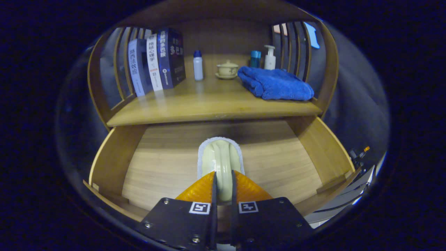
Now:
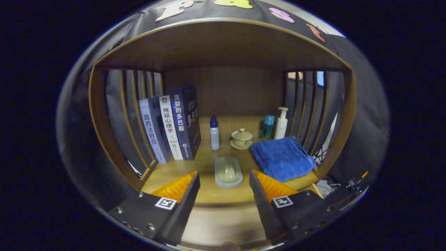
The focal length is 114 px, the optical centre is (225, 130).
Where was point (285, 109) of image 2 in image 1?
[272, 47]
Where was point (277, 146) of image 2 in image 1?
[266, 72]
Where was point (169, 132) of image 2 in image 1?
[150, 61]
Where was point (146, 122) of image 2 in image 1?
[131, 55]
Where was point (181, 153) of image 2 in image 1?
[160, 81]
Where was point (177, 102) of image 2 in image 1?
[162, 35]
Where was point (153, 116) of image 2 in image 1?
[138, 50]
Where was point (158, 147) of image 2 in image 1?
[137, 77]
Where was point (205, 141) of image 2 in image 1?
[190, 79]
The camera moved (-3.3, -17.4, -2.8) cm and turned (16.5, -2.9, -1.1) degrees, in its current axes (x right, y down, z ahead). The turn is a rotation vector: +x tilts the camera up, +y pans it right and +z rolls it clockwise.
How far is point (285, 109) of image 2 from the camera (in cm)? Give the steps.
Same point in image 1: (272, 47)
Lens distortion: too large to triangulate
Estimated depth ≈ 40.2 cm
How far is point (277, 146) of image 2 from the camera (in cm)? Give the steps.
Same point in image 1: (266, 72)
Lens distortion: too large to triangulate
Estimated depth ≈ 35.7 cm
